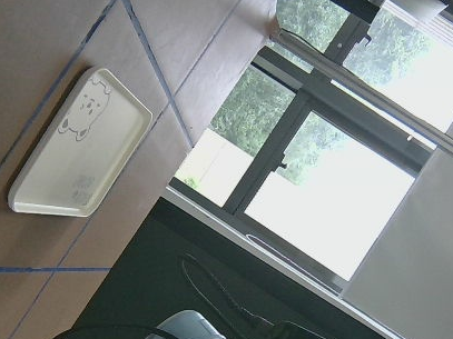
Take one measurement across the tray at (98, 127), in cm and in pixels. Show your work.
Real span: about 22.3 cm
Opposite edges: (43, 213), (124, 87)
Span in pixels = sqrt((124 - 43)^2 + (213 - 87)^2) = 150 px
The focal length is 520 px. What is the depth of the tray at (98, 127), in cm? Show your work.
Distance = focal length * real span / span in pixels = 520 * 22.3 / 150 = 77.3 cm
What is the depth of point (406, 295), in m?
2.598
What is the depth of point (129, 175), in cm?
105.6
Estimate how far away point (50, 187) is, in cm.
75.3
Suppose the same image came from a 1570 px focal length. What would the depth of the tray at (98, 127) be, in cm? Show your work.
Distance = focal length * real span / span in pixels = 1570 * 22.3 / 150 = 233.4 cm
